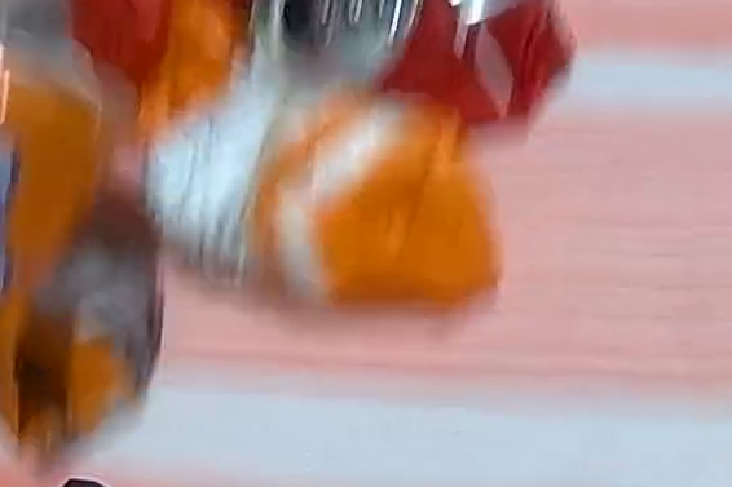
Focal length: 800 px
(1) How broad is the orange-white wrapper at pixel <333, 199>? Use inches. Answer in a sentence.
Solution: The width across the orange-white wrapper at pixel <333, 199> works out to 1.8 in.
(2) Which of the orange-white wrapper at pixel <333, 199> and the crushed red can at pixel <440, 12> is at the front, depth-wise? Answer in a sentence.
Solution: Between the orange-white wrapper at pixel <333, 199> and the crushed red can at pixel <440, 12>, the one more in the foreground is the orange-white wrapper.
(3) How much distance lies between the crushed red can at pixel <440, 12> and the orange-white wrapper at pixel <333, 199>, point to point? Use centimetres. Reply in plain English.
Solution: Straight-line distance, the crushed red can at pixel <440, 12> to the orange-white wrapper at pixel <333, 199>: 6.1 cm.
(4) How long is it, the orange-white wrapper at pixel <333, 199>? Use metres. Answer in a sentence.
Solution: The longest visible dimension of the orange-white wrapper at pixel <333, 199> is 0.079 m.
